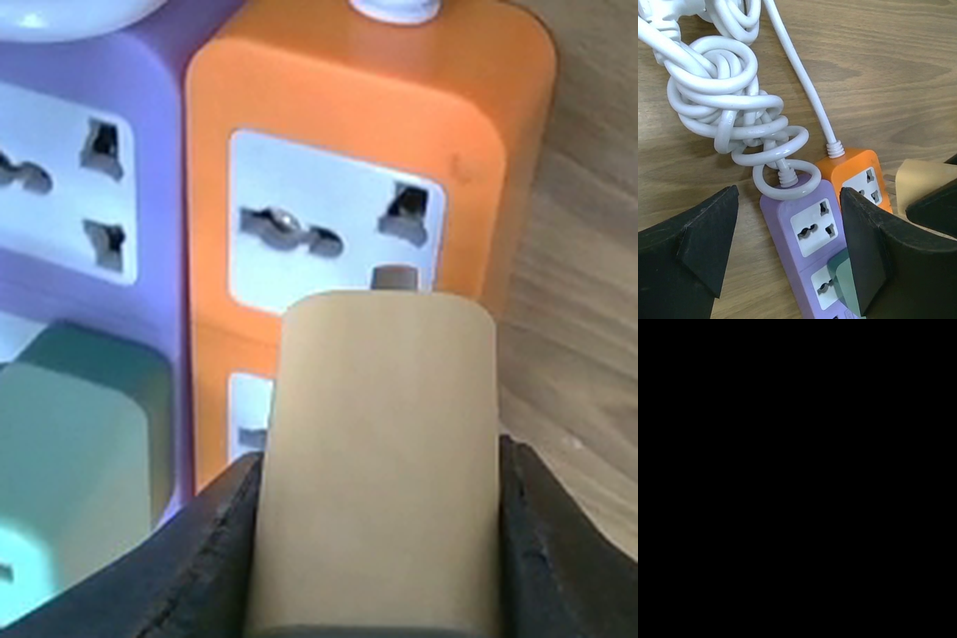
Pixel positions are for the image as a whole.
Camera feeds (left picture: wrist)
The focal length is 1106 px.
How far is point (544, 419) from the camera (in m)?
0.227
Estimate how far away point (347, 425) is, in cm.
12.5
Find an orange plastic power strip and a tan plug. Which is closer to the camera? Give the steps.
Orange plastic power strip: at (380, 165), depth: about 16.0 cm
Tan plug: at (371, 486), depth: about 12.0 cm
Compare the depths: 12.0 < 16.0
Answer: tan plug
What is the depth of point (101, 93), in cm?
16.6
